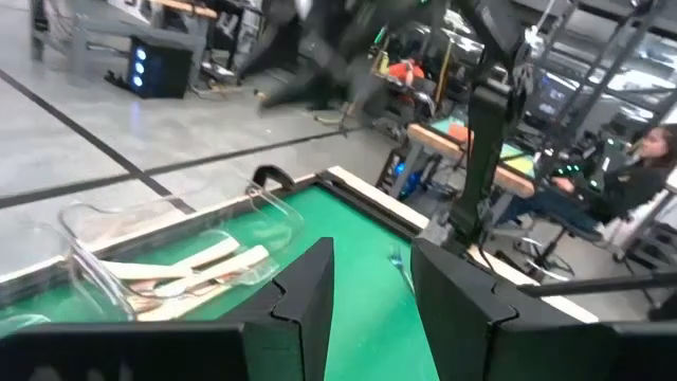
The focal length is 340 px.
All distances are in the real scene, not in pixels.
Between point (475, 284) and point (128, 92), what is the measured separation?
3598 millimetres

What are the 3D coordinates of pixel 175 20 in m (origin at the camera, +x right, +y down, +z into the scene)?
(-1.614, -1.673, 3.281)

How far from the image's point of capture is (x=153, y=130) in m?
2.556

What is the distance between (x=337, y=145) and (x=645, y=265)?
3.617 meters

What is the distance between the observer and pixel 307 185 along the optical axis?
0.820 metres

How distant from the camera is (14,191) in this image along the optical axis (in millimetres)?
1571

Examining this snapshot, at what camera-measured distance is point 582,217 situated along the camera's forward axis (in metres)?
2.060

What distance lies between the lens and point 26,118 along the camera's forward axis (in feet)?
6.923

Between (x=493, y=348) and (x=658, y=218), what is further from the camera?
(x=658, y=218)

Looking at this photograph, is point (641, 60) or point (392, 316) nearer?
point (392, 316)

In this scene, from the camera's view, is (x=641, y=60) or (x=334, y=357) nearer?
(x=334, y=357)

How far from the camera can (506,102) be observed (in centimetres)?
52.1

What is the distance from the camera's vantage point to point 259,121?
3.517m

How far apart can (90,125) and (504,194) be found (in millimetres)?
2703

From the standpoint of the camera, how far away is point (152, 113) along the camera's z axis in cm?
280.2

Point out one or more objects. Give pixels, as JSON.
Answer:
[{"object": "person", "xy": [635, 174]}]

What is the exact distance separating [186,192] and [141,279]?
69.84 inches

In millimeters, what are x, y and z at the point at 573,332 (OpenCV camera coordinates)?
(28, 17, 41)
